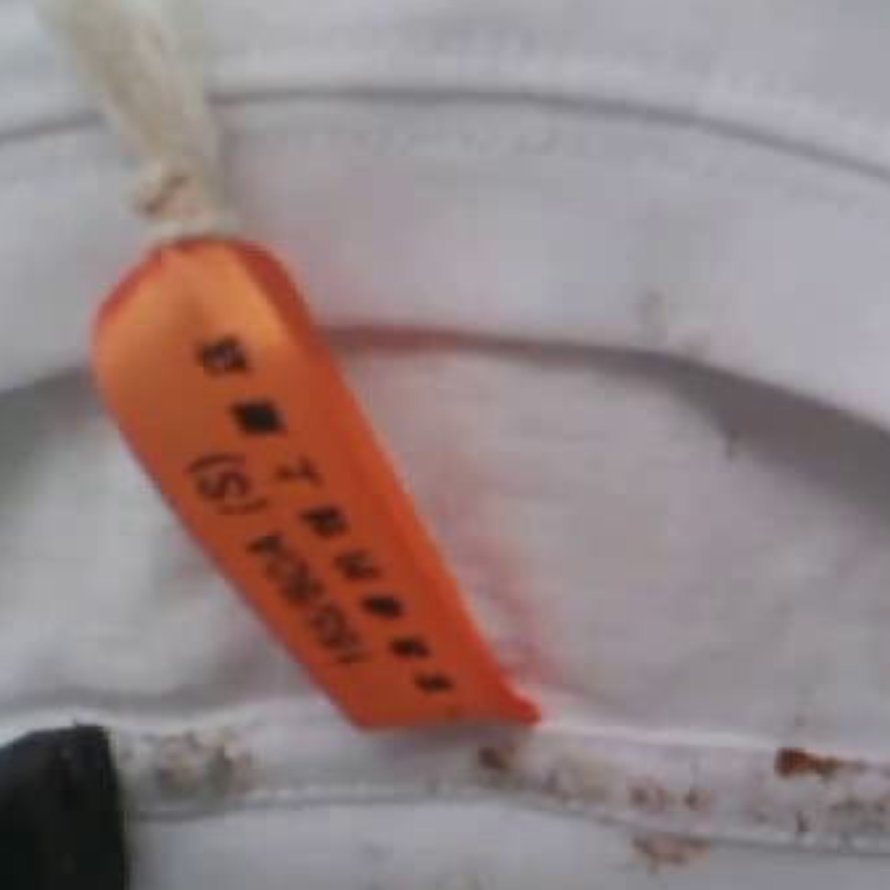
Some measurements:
Prompt: In the wrist camera image, what side-to-side and up-down translation aligns the tool tip with the ribbed collar @ [838, 249]?
(A) 1.3 centimeters right / 5.6 centimeters up (B) 1.3 centimeters right / 5.6 centimeters down
Response: (A) 1.3 centimeters right / 5.6 centimeters up

Prompt: Am I to the right of the orange neck tag @ [297, 497], meaning I should slide left?
(A) Yes (B) No
Response: (A) Yes

